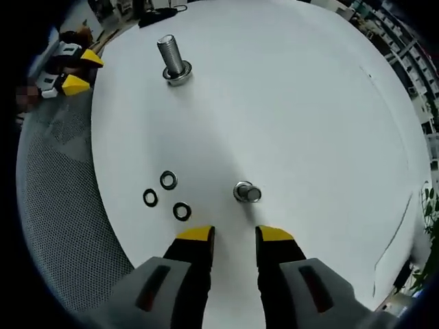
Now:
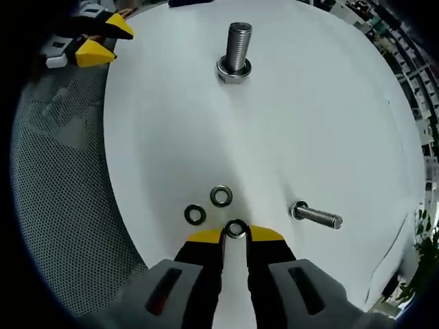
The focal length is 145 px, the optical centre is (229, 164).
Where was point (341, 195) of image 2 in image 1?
[307, 174]
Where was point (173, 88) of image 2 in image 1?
[136, 99]
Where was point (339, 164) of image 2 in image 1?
[300, 141]
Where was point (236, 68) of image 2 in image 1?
[178, 72]
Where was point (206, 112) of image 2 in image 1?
[158, 114]
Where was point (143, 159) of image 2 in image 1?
[116, 159]
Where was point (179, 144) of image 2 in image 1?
[139, 143]
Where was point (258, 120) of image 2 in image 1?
[200, 111]
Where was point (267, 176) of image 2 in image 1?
[210, 160]
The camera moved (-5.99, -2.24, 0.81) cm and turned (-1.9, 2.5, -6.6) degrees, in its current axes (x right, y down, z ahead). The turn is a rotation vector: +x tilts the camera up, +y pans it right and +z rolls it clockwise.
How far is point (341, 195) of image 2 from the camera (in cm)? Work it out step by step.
In image 1: (307, 174)
Lens distortion: too large to triangulate
Depth ≈ 13.5 cm
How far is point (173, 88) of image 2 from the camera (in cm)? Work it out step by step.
In image 1: (136, 99)
Lens distortion: too large to triangulate
Depth ≈ 13.6 cm
